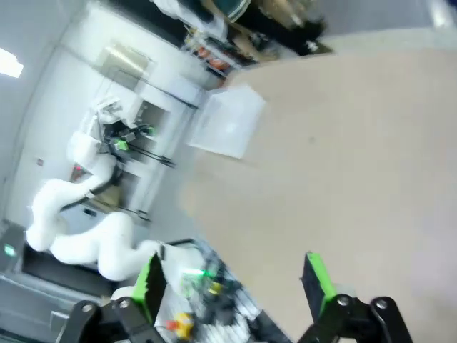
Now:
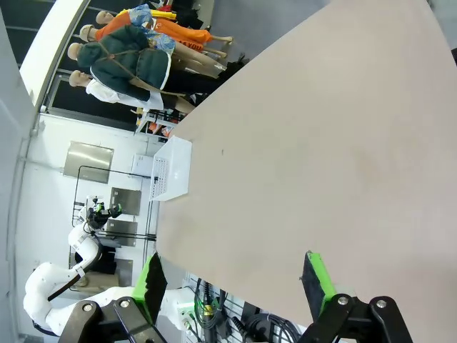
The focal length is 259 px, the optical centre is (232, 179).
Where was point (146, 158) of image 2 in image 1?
[185, 82]
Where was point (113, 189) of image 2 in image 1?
[143, 101]
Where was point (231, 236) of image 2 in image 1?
[290, 249]
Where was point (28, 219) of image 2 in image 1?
[46, 107]
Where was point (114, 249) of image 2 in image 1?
[125, 161]
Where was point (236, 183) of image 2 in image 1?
[322, 191]
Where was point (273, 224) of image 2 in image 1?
[356, 272]
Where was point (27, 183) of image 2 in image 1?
[56, 71]
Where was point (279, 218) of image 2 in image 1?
[369, 270]
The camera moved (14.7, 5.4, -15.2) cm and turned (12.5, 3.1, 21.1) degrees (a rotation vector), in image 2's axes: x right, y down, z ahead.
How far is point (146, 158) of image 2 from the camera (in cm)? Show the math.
In image 1: (185, 82)
Lens distortion: too large to triangulate
Estimated depth ≈ 415.9 cm
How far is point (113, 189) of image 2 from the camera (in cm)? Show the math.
In image 1: (143, 101)
Lens distortion: too large to triangulate
Estimated depth ≈ 390.5 cm
